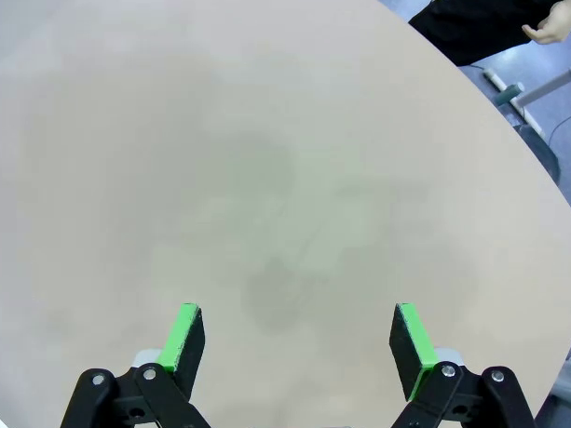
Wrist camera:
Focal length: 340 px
Looking at this photo, is pixel (459, 319) or pixel (242, 391) farther from where the picture was taken? -> Pixel (459, 319)
If you stretched a string from pixel (75, 301) straight to pixel (277, 42), how long would it be? -> 29.0 cm
I want to know how far pixel (94, 327) is from the camera. -> 22.9 cm
